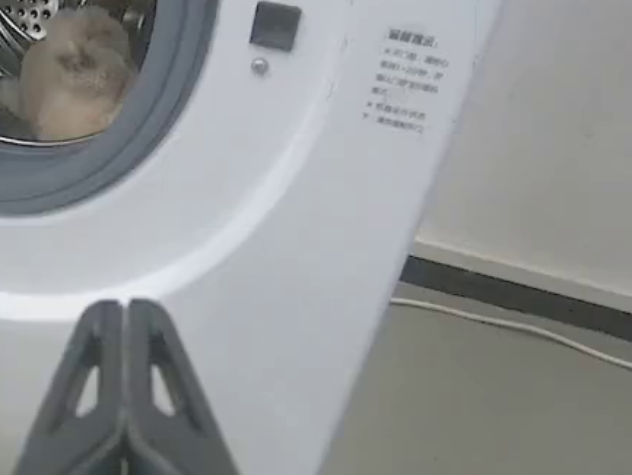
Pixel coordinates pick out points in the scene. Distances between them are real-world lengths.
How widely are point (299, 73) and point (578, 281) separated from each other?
28.80 inches

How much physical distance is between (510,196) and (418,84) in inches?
25.32

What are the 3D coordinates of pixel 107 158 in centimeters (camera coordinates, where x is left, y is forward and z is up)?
(12.6, 42.8, 4.9)

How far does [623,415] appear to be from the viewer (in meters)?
0.94

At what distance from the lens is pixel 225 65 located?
15.41 inches

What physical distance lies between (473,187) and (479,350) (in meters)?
0.20

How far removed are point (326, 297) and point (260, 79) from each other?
0.13 m

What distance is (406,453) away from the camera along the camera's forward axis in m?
0.80

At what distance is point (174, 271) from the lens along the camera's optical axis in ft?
1.49

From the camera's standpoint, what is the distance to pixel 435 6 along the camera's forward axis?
0.35 metres

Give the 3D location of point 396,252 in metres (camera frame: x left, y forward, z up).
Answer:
(-0.041, 0.411, -0.008)

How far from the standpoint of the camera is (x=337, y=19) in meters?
0.36

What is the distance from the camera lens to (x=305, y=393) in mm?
475

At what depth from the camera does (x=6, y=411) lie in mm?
543

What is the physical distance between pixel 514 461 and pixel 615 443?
0.13 meters

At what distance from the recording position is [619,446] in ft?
2.93

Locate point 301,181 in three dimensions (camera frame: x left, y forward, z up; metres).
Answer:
(0.009, 0.397, 0.029)

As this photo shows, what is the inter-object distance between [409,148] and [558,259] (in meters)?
0.68
